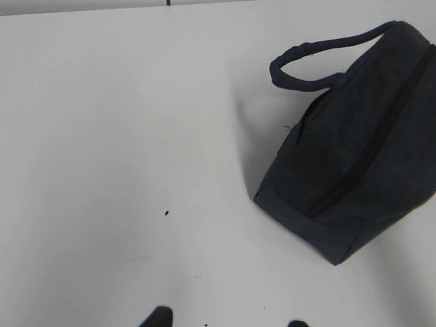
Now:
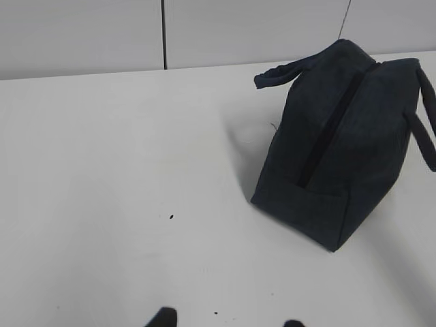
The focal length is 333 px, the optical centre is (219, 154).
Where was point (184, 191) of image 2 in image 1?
[183, 181]
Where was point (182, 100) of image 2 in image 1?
[186, 59]
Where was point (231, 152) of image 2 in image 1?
[237, 133]
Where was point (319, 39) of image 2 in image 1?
out of view
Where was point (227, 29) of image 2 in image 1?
out of view
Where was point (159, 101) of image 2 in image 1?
[160, 60]
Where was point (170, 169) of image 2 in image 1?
[170, 152]
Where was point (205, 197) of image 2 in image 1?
[205, 189]
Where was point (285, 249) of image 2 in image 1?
[283, 253]
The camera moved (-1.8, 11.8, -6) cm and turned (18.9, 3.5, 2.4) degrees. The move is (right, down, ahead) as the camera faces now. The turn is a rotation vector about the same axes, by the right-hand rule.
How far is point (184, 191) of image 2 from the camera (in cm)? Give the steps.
Match in image 1: (183, 181)
Lens distortion: small
With the camera's turn undone = (183, 181) rotated by (-18.9, -3.5, -2.4) degrees = (162, 302)
Shift in y = 302 - 191 = 111 px
Pixels from centre = 302 - 154 = 148 px
Depth = (focal length * move down - pixels from centre * move ahead) / shift = (333 * 11.8 - 148 * (-6)) / 111 = (3929.4 - (-888)) / 111 = 4817.4 / 111 = 43.4 cm
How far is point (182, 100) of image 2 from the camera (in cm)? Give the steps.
Match in image 1: (186, 59)
Lens distortion: small
With the camera's turn undone = (186, 59) rotated by (-18.9, -3.5, -2.4) degrees = (165, 173)
Shift in y = 173 - 100 = 73 px
Pixels from centre = 173 - 154 = 19 px
Depth = (focal length * move down - pixels from centre * move ahead) / shift = (333 * 11.8 - 19 * (-6)) / 73 = (3929.4 - (-114)) / 73 = 4043.4 / 73 = 55.4 cm
